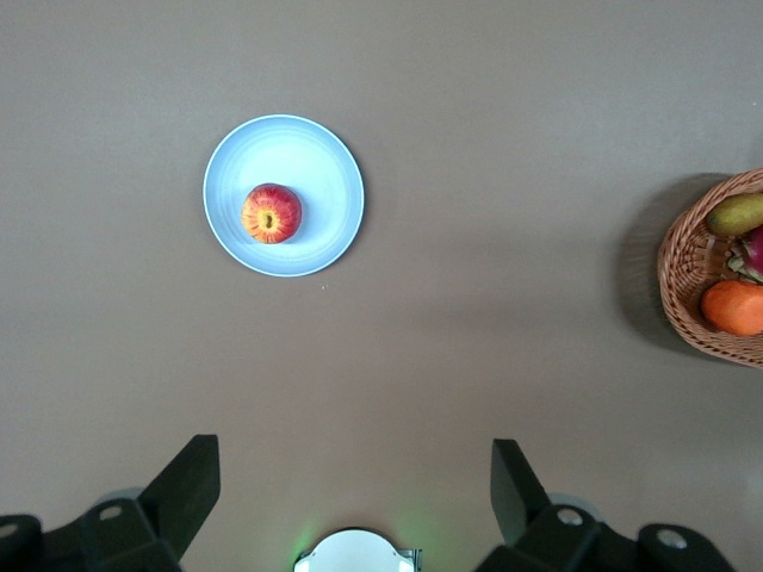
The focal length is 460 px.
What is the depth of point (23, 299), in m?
0.61
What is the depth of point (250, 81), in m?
0.56
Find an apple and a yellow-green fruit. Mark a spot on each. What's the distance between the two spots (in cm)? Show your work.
Apple: at (271, 211), depth ≈ 53.4 cm
Yellow-green fruit: at (737, 213), depth ≈ 55.8 cm
Offset across the image ≈ 56.1 cm
Depth offset = 55.8 - 53.4 = 2.4 cm
Straight-line distance = sqrt(offset across the image^2 + depth offset^2) = sqrt(56.1^2 + 2.4^2) = 56.2 cm
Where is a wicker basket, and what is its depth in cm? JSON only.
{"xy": [693, 255], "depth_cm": 61.4}
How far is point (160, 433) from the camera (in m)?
0.67
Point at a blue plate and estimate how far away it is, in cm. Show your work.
Pixel: (292, 151)
Edge pixels: (283, 114), (283, 275)
Apparent size = 275 - 114 = 161 px
Actual size ≈ 19.8 cm
Depth = focal length * actual size / apparent size = 460 * 19.8 / 161 = 56.6 cm
